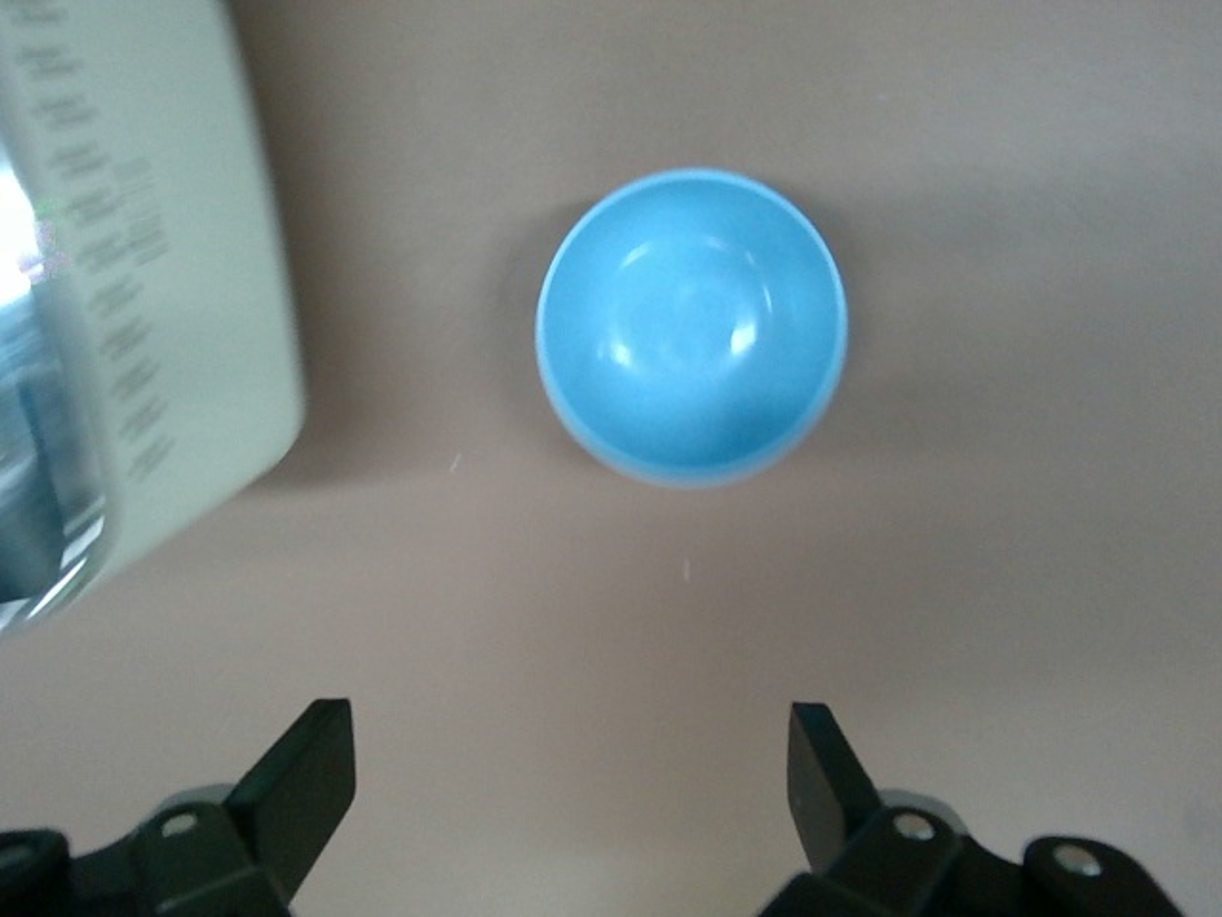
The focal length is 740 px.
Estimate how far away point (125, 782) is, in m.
0.46
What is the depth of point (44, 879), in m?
0.10
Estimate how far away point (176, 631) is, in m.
0.43
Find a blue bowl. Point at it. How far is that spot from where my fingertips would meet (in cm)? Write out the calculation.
Where the fingertips would meet: at (570, 746), depth ≈ 16.4 cm
Blue bowl: at (694, 319), depth ≈ 36.1 cm
Forward = object depth - fingertip depth = 36.1 - 16.4 = 19.7 cm
Right of the fingertips ≈ 4.8 cm
Down from the fingertips ≈ -13.4 cm
Total distance = √(forward² + right² + down²) = √(19.7² + 4.8² + (-13.4)²) = 24.3 cm
